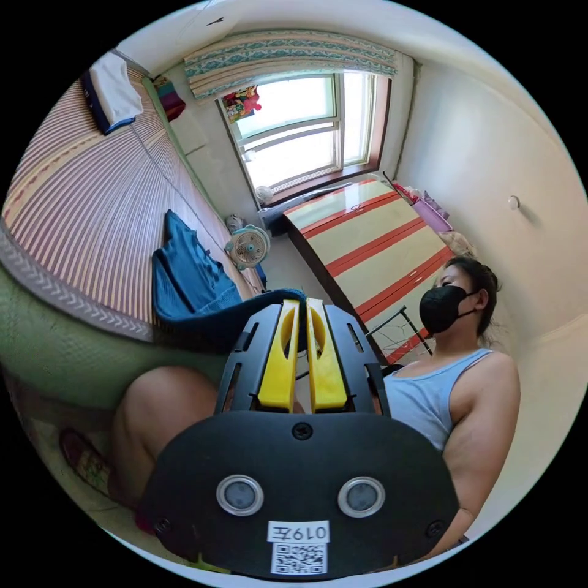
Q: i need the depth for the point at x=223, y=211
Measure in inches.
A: Approximately 74.1 inches.
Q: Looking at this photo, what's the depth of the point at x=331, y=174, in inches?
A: Approximately 86.4 inches.
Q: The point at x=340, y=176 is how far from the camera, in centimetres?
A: Approximately 216.5 centimetres.
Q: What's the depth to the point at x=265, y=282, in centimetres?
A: Approximately 218.0 centimetres.
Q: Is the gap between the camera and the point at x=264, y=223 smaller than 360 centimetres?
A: Yes.
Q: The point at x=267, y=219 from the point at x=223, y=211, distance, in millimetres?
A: Approximately 585 millimetres.
